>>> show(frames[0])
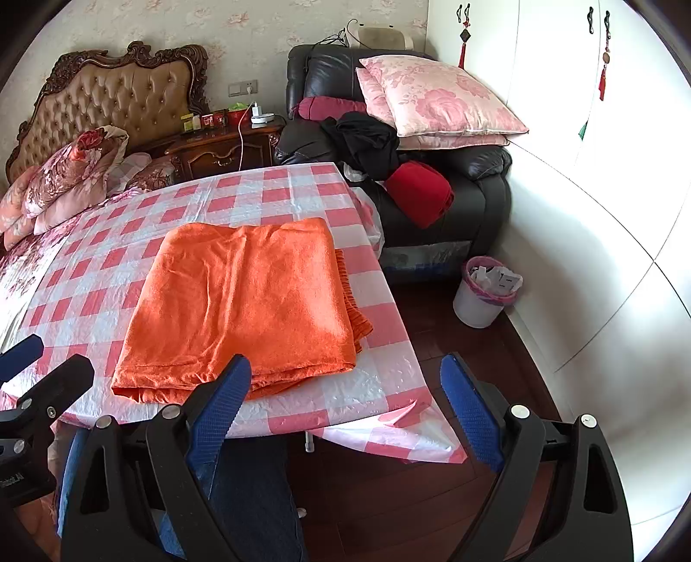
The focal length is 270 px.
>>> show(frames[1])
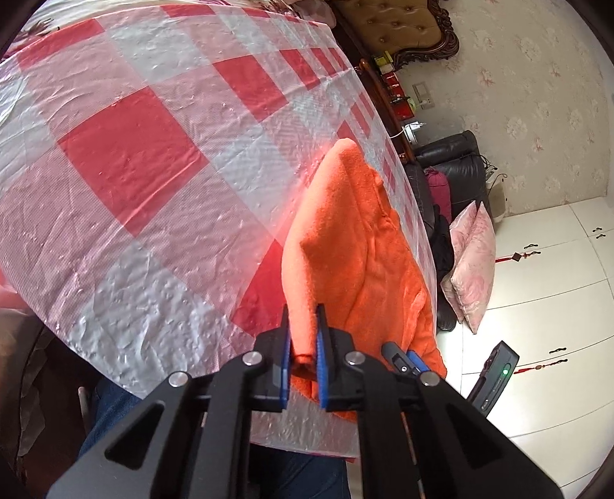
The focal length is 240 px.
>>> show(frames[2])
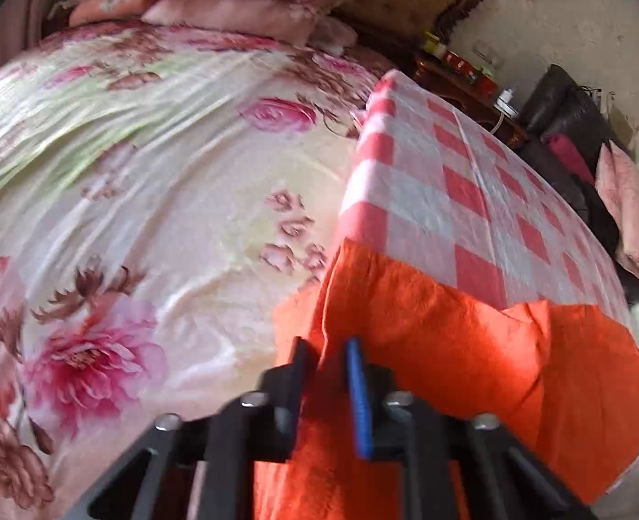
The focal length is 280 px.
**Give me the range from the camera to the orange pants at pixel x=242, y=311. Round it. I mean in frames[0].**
11 in

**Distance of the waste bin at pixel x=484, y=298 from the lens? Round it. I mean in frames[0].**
35 in

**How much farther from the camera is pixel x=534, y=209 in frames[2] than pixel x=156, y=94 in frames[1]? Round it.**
9 in

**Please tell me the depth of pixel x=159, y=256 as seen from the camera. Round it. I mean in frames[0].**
12 in

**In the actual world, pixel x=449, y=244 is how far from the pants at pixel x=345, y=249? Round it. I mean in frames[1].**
40 in

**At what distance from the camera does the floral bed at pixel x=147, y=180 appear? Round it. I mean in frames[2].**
11 in

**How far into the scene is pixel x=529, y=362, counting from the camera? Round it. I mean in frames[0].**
36 in

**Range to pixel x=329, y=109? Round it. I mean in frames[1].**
10 in

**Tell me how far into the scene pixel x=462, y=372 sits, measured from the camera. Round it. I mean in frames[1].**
40 in

